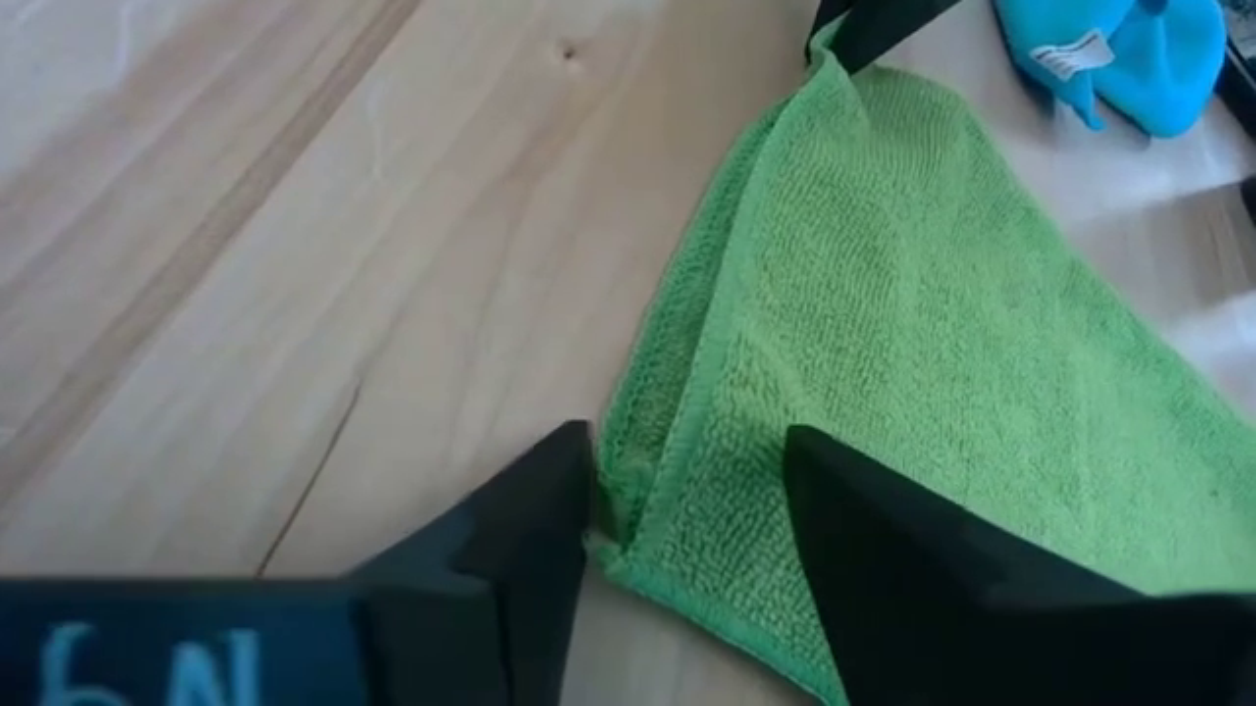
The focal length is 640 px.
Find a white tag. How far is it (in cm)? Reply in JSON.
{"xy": [1084, 55], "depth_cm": 25.0}
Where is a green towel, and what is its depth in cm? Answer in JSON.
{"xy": [884, 310], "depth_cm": 15.7}
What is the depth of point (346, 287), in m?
0.089
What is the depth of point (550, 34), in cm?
12.2
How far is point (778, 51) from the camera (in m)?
0.170
